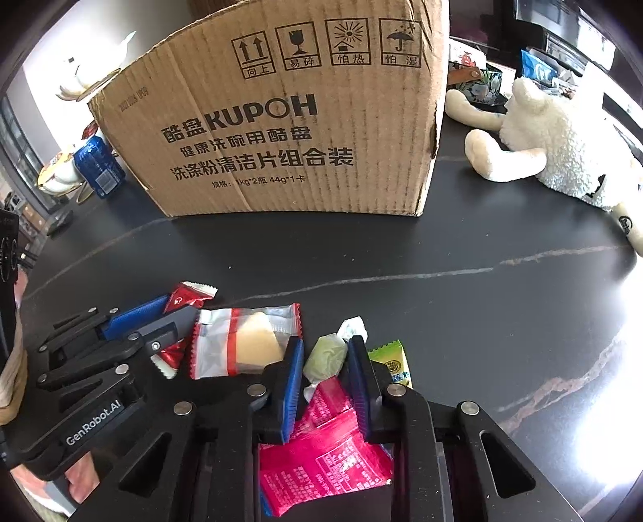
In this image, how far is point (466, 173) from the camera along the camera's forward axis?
186mm

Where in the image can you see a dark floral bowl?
[480,86]

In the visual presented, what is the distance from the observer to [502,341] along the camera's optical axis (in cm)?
11.6

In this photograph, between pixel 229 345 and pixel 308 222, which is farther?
pixel 308 222

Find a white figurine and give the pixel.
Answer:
[82,82]

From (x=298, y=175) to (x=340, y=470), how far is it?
0.522ft

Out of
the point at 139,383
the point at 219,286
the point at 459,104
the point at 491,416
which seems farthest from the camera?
the point at 459,104

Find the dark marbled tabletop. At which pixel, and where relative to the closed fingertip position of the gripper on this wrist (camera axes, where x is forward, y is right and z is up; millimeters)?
[461,289], offset (7, 83, 28)

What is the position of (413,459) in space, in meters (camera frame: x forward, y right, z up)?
(0.046, 0.022, -0.045)

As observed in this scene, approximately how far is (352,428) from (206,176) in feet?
0.584

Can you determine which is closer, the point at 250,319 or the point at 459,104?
the point at 250,319

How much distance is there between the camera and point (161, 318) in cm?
11.4

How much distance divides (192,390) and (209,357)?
2.8 cm

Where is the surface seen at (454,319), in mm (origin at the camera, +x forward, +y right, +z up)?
(128, 75, -25)

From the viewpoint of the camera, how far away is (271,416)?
6.8 cm

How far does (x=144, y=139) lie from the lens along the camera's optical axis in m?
0.118

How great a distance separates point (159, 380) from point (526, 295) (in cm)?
25.6

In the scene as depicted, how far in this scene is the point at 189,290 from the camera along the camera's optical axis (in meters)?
0.148

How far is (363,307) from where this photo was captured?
0.141 metres

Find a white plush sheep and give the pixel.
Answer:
(563, 145)

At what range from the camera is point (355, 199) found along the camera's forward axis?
158 millimetres
